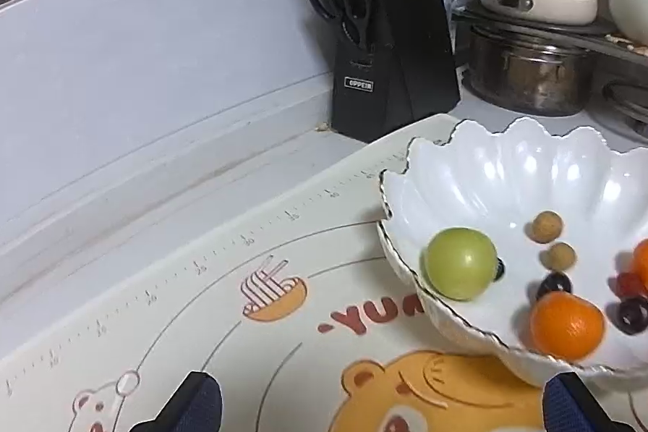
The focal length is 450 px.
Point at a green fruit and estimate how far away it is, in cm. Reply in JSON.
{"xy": [460, 264], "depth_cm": 28.0}
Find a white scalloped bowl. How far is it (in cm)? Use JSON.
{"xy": [539, 170], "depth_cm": 39.3}
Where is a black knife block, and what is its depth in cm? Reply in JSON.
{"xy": [395, 40], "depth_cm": 43.4}
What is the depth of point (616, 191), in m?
0.37
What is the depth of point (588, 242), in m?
0.36
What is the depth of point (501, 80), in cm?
58.2
